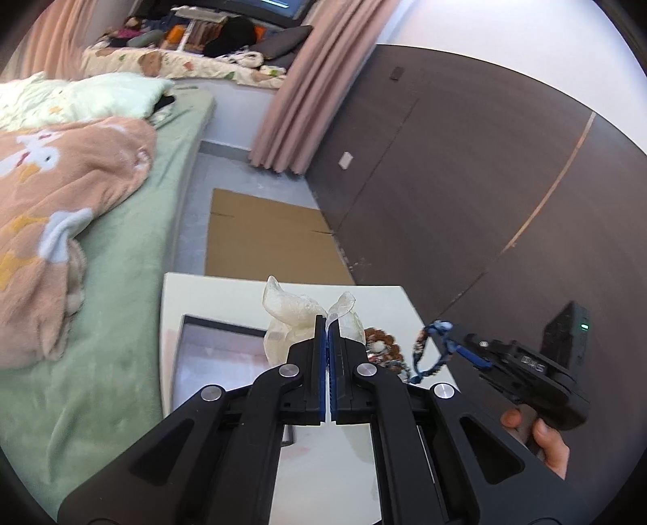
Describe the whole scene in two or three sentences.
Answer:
A black two-fingered gripper reaches over a white table holding a shallow tray, a sheer cream-coloured item and some beads. To the left is a bed with a green sheet and a fluffy pink blanket, and to the right is a dark panelled wall with a hand holding a black device in front of it. Pink curtains and a ledge piled with assorted items are at the back.
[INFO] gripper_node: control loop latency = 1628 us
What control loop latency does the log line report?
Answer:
1628 us
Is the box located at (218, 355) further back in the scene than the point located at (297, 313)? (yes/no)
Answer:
yes
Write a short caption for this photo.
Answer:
Gripper over a white bedside table
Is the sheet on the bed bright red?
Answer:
No, it's green.
